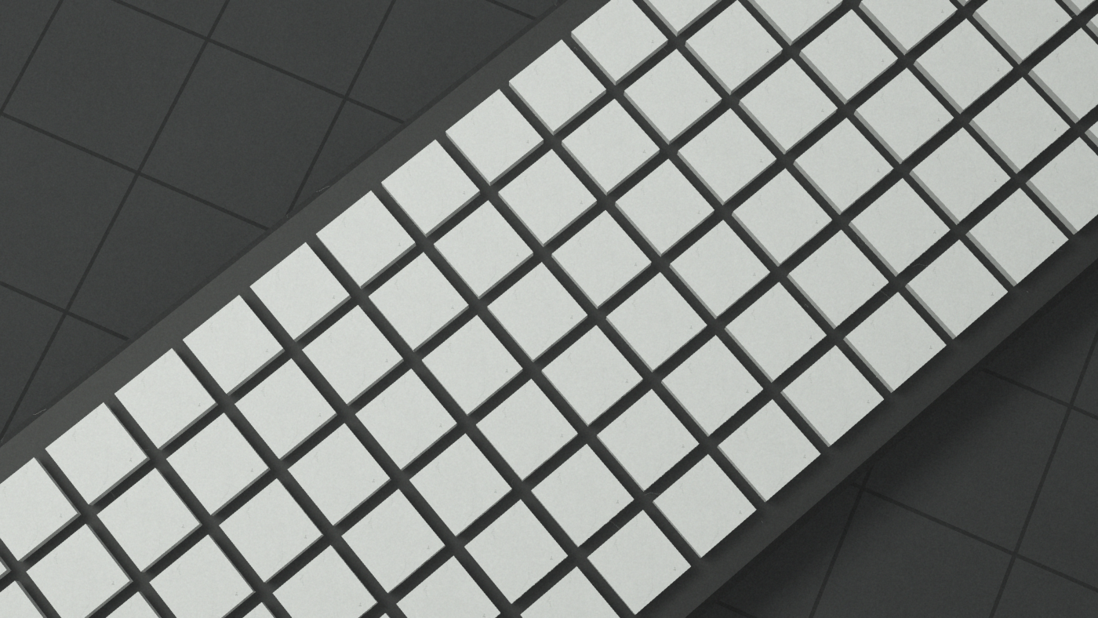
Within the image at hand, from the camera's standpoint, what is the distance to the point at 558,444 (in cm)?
35.3

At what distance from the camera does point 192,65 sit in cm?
39.0

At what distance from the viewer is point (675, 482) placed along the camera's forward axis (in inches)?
13.85

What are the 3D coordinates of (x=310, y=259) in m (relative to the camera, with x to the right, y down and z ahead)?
(-0.054, -0.011, 0.362)

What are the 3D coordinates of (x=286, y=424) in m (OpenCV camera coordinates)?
(-0.058, 0.026, 0.354)

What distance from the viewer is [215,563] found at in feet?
1.140

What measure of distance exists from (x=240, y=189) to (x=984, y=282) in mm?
175

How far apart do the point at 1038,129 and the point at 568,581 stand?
0.491 feet

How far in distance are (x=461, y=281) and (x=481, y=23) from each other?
0.229 ft

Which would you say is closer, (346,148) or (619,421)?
(619,421)

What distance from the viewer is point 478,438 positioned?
35.7 cm

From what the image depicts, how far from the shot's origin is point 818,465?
0.356 m

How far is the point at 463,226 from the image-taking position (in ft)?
1.194

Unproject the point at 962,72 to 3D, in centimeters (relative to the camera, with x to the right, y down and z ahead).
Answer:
(9.6, -5.5, 37.2)

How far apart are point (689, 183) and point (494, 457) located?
0.252ft

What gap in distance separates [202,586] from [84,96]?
125 millimetres

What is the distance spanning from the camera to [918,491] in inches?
14.51

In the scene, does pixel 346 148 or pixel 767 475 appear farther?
pixel 346 148

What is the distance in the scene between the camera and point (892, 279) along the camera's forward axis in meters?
0.365

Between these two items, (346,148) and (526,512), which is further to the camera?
(346,148)

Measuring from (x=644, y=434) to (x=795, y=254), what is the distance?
0.055 meters
